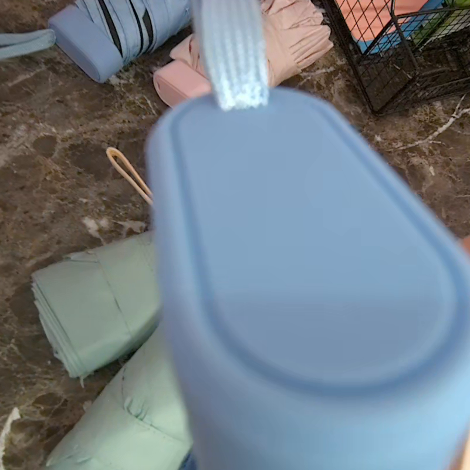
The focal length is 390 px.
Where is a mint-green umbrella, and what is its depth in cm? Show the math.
Location: (95, 293)
Edge pixels: (88, 251), (119, 357)
Size in the image = sqrt((119 - 88)^2 + (357 - 251)^2) = 110 px
True size: about 6.8 cm
Distance from the camera = focal length * true size / size in the image = 390 * 6.8 / 110 = 24.1 cm
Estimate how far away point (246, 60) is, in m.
0.075
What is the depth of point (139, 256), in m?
0.271
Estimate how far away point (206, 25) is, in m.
0.075
